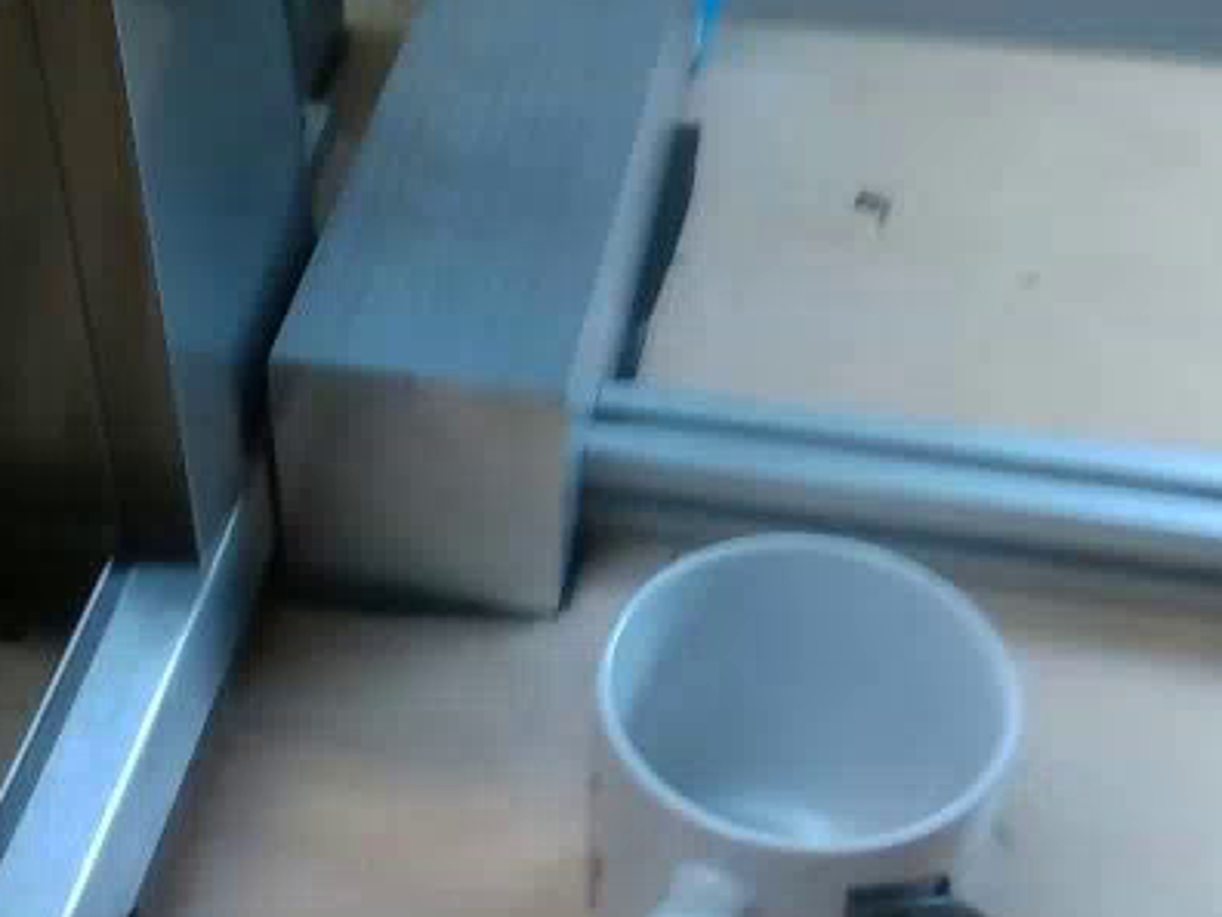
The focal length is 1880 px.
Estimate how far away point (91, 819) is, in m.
0.416
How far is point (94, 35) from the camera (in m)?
0.372
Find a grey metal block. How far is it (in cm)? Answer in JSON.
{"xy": [482, 273], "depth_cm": 48.8}
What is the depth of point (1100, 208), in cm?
61.4
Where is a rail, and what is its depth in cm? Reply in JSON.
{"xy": [930, 473], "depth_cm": 50.1}
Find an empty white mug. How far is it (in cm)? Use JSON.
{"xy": [806, 767], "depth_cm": 43.3}
